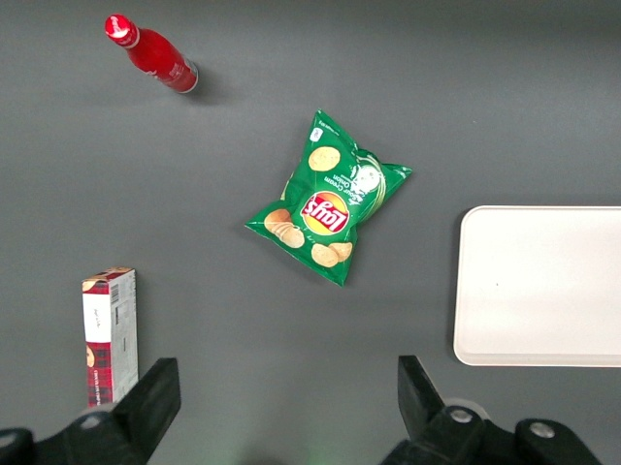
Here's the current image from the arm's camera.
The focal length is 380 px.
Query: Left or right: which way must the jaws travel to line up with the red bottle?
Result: left
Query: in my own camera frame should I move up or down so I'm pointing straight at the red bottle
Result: up
